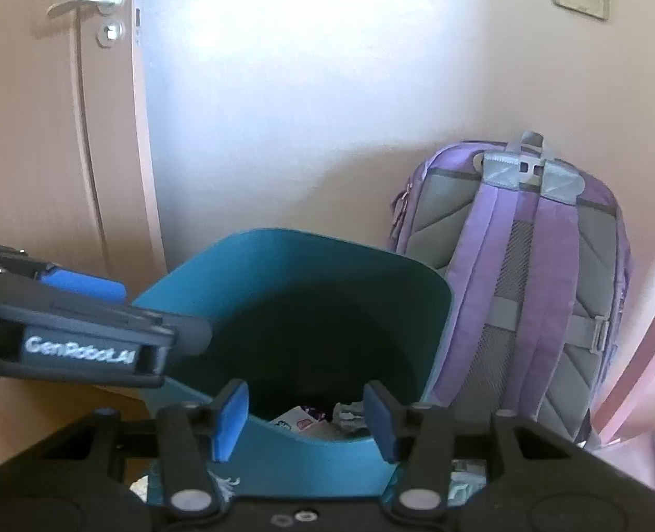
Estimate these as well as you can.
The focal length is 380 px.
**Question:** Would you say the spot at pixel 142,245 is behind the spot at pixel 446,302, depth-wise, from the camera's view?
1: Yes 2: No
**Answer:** 1: Yes

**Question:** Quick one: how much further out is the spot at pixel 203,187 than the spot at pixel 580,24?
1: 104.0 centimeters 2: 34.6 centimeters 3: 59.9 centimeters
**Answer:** 2: 34.6 centimeters

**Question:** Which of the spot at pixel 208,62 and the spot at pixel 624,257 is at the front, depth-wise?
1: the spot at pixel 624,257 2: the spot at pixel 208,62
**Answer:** 1: the spot at pixel 624,257

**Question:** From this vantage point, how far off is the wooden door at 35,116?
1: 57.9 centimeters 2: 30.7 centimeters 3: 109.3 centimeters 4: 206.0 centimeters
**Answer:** 1: 57.9 centimeters

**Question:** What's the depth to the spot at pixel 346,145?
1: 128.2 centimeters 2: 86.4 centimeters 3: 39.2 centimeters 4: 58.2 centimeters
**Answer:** 4: 58.2 centimeters

